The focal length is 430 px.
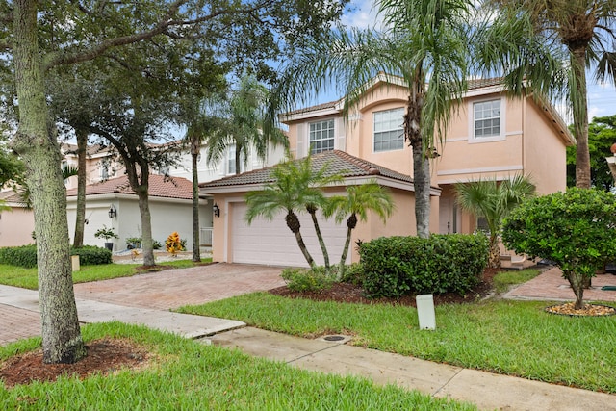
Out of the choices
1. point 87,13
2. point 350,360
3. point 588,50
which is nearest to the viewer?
point 350,360

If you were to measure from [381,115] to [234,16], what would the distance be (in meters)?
10.6

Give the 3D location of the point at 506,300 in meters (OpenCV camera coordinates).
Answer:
(3.84, 1.84, 8.35)

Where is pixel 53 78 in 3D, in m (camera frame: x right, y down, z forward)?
(-6.85, -3.42, 11.62)

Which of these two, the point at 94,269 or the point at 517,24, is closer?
the point at 517,24

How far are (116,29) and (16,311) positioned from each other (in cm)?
566

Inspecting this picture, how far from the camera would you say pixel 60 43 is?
26.3 feet

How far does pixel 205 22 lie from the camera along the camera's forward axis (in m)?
8.13

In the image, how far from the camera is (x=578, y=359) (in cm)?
474

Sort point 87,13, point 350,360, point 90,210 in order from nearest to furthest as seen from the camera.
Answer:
point 350,360
point 87,13
point 90,210

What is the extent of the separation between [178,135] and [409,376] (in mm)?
13117

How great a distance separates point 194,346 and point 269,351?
0.93 metres

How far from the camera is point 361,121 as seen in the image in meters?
18.0

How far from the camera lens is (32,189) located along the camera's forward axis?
15.6 feet

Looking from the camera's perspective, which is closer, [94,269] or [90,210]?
[94,269]

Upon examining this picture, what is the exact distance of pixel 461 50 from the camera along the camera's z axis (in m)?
7.89

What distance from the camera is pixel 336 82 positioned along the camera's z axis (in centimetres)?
950

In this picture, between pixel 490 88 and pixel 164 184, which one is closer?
pixel 490 88

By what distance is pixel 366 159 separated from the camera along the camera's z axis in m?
18.0

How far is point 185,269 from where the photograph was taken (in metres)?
14.8

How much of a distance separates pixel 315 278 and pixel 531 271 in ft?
24.3

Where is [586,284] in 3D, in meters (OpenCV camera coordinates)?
(5.98, 1.69, 9.27)

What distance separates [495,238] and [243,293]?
773 cm
